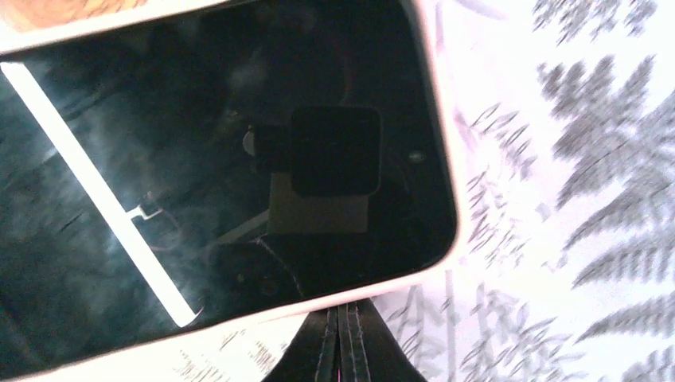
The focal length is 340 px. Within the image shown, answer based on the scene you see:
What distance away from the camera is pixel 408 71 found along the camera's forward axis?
0.085 meters

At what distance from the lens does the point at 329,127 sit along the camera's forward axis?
8.4 centimetres

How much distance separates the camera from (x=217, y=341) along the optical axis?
9.2 cm

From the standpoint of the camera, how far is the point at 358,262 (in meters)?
0.089

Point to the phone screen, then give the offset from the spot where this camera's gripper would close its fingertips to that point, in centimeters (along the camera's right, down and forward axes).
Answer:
(239, 159), offset (-2.6, -4.2, -1.1)

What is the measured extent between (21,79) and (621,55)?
153mm

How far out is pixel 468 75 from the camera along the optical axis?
9.1cm

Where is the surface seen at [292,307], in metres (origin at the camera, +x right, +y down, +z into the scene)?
(-0.012, 0.030, 0.090)

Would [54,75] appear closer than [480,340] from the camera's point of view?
Yes

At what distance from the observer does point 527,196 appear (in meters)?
0.097

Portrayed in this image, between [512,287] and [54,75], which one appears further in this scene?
[512,287]

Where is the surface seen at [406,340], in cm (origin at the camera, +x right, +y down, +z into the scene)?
(2.0, 4.3, 9.9)

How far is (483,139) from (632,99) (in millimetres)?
45

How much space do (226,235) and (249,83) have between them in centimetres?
3.8

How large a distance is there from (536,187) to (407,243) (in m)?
0.042

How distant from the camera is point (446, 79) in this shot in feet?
0.296

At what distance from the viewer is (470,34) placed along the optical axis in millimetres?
89
